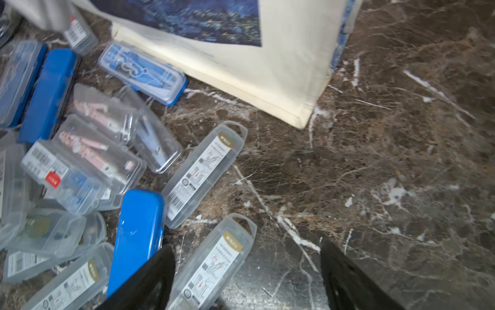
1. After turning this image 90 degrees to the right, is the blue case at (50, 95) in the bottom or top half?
top
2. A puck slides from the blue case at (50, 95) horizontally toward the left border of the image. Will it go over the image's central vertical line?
no
